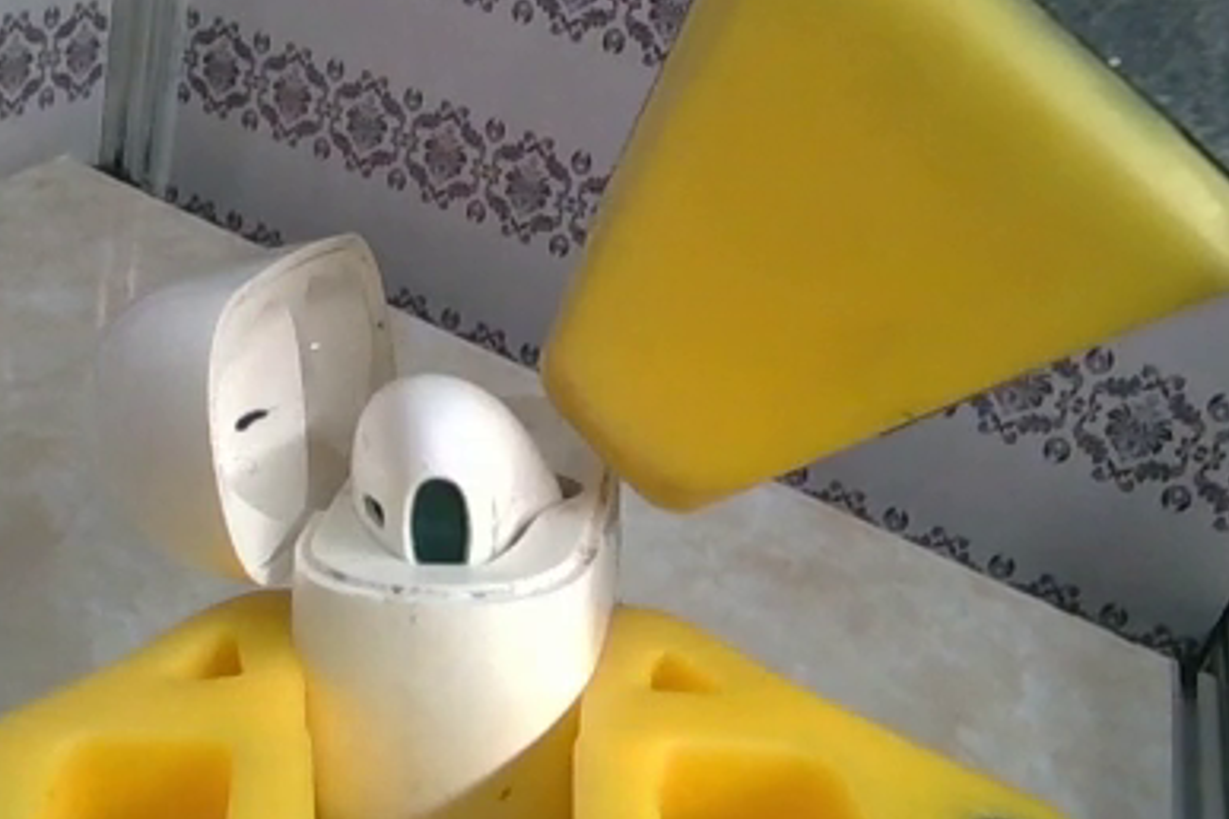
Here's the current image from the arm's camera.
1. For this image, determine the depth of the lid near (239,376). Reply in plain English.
Somewhere near 8.2 centimeters.
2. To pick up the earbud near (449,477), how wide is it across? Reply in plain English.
1.3 centimeters wide.
